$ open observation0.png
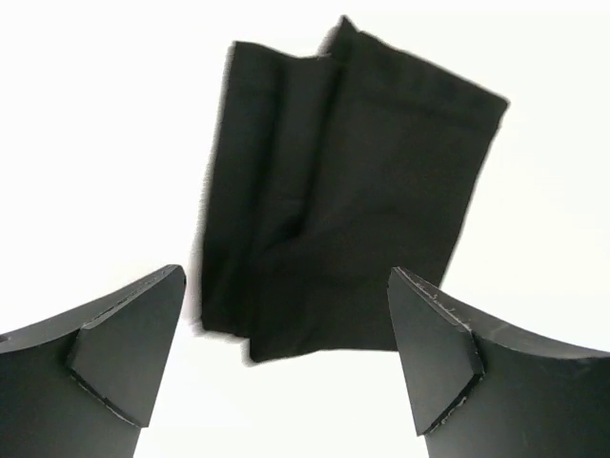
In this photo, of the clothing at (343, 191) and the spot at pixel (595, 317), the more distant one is the spot at pixel (595, 317).
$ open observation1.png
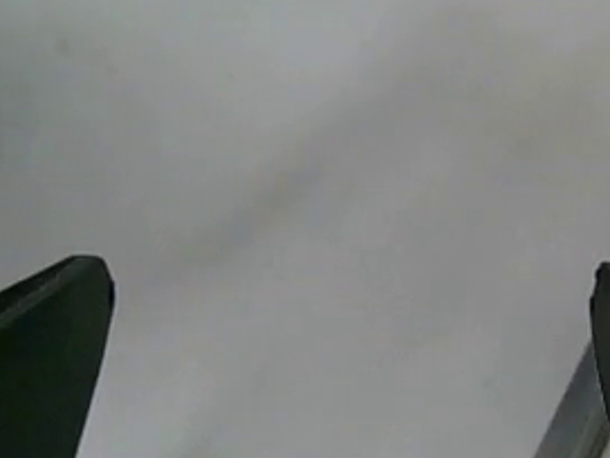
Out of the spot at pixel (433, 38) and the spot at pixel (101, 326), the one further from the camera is the spot at pixel (433, 38).
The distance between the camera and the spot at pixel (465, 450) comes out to 41.8 centimeters.
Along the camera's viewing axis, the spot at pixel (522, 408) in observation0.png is 6.1 centimeters out.
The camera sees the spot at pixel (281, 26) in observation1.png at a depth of 44.5 centimeters.
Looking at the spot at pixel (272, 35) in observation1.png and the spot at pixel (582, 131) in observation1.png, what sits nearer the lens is the spot at pixel (272, 35) in observation1.png.
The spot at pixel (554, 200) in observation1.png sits 49.0 centimeters from the camera.
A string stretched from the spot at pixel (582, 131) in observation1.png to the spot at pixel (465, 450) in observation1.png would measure 21.2 centimeters.
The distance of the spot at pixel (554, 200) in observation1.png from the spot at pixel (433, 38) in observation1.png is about 11.4 centimeters.
